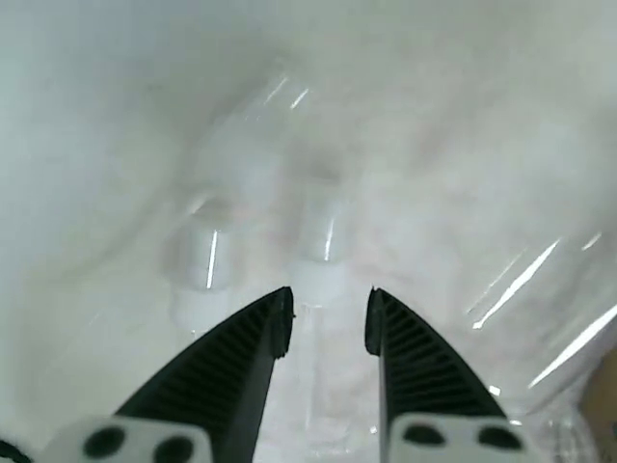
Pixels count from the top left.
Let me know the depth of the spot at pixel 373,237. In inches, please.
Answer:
6.6 inches
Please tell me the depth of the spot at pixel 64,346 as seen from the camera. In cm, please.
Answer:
19.4 centimetres
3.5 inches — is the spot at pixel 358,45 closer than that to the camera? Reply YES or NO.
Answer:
NO
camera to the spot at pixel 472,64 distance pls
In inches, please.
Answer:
5.5 inches
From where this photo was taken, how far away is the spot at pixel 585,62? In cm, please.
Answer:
13.9 centimetres
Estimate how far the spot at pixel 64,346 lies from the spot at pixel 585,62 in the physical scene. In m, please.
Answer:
0.231 metres
